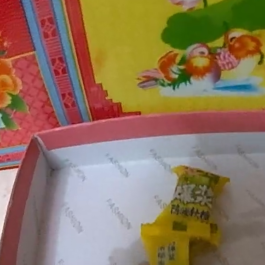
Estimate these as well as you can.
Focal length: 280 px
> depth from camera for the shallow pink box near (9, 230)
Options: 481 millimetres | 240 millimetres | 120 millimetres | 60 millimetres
120 millimetres
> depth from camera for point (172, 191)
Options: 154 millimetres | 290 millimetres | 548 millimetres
154 millimetres
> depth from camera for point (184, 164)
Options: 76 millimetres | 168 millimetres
168 millimetres
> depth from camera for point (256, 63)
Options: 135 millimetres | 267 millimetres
135 millimetres
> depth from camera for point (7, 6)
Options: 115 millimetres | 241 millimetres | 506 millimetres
115 millimetres
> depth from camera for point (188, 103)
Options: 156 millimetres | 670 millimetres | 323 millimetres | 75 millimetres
156 millimetres
